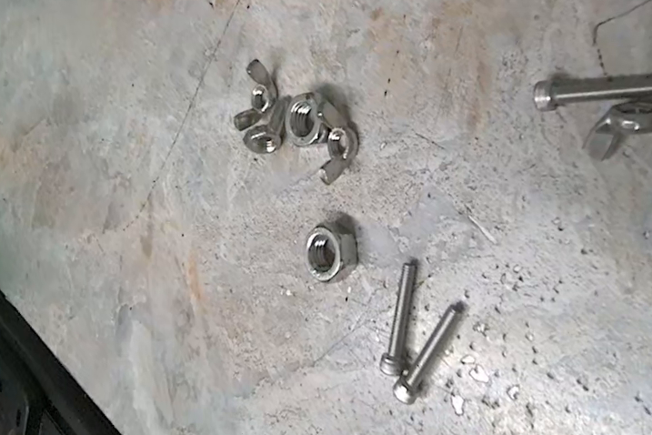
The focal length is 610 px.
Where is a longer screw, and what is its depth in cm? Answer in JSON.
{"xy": [413, 379], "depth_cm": 20.3}
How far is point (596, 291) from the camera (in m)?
0.171
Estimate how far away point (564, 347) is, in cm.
17.6
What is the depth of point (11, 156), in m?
0.432
